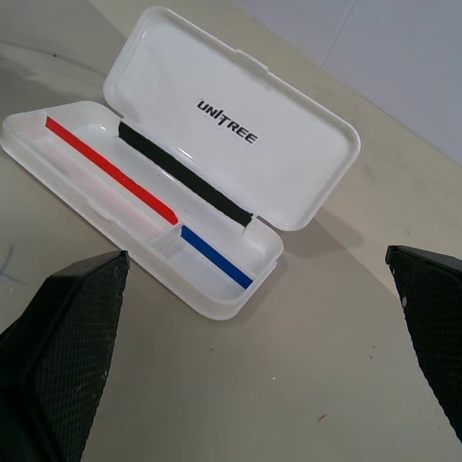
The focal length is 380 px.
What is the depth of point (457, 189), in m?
0.503
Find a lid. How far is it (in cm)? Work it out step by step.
Position in the image: (273, 149)
Endpoints: (123, 47), (331, 190)
Span in pixels = sqrt((331 - 123)**2 + (190 - 47)**2) = 252 px
True span ~ 18.3 cm
Distance = focal length * true span / span in pixels = 380 * 18.3 / 252 = 27.6 cm
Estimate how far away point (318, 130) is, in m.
0.250
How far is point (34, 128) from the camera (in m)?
0.278
